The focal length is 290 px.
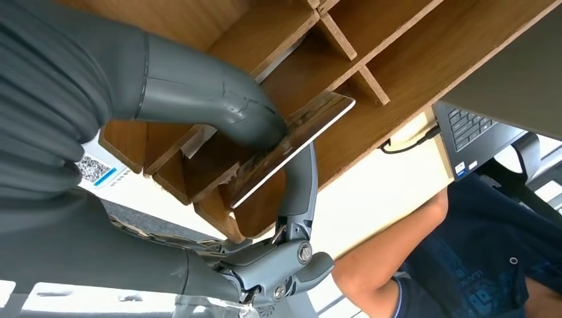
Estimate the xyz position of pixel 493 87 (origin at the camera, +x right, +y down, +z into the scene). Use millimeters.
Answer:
(176, -63, 233)

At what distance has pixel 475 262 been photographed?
1.700ft

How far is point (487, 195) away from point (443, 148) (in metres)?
0.297

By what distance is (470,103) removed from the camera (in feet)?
0.815

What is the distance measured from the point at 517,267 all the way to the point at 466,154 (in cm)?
25.2

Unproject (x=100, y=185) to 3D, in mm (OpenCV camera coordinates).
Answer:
(-131, 16, 207)

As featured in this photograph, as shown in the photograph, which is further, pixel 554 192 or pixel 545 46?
pixel 554 192

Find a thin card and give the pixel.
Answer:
[292,149]

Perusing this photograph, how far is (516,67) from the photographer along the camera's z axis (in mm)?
221

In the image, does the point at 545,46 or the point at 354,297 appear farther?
the point at 354,297

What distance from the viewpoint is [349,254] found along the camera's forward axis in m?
0.506

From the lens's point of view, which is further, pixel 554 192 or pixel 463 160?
pixel 554 192

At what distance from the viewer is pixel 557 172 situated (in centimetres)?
230.4

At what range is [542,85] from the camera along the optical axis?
0.200 m

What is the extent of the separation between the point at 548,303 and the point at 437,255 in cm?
16.4

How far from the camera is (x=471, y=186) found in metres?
0.623

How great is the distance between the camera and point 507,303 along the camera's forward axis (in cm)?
47.5

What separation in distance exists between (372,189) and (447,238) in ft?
0.867
